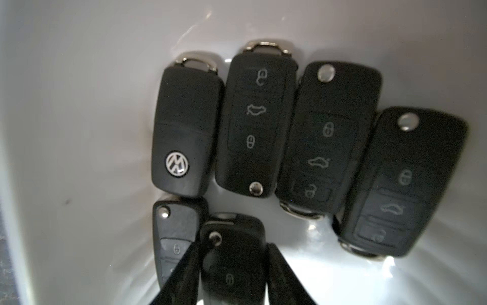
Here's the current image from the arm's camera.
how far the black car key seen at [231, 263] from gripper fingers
1.2 cm
